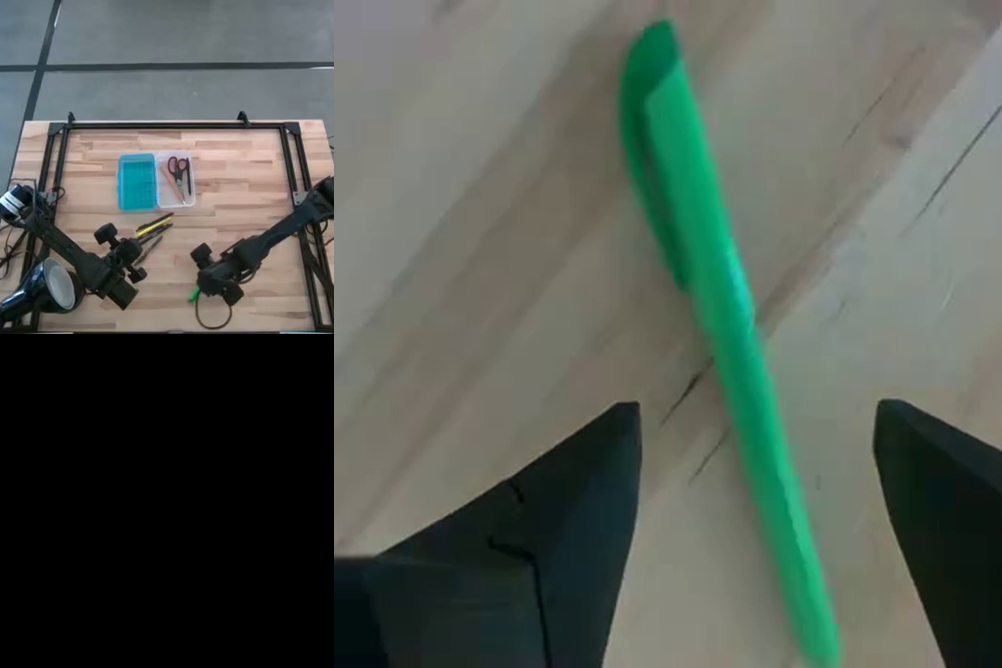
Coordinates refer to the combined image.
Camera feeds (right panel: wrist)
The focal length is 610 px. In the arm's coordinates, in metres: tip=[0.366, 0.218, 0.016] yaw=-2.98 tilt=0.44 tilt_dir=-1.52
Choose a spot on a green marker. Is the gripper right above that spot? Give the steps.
Green marker: pixel (718, 316)
Going straight down, the gripper lands at: (760, 427)
Error right in the picture ≈ -0.009 m
Error up in the picture ≈ 0.023 m
Picture right, in the arm's axes = (cos(yaw), sin(yaw)) = (cos(-2.98), sin(-2.98)) = (-0.987, -0.161)
Picture up, in the arm's axes = (-sin(yaw), cos(yaw)) = (0.161, -0.987)
Move = error right × picture right + error up × picture up = -0.009 × (-0.987, -0.161) + 0.023 × (0.161, -0.987) = (0.013, -0.021) m
New position = tip + move = (0.366, 0.218) + (0.013, -0.021) = (0.379, 0.197) m
Length of the move = √(0.013² + (-0.021)²) = 0.025 m
Lined up (within 0.02 m)? 0.025 ≥ 0.02, so no
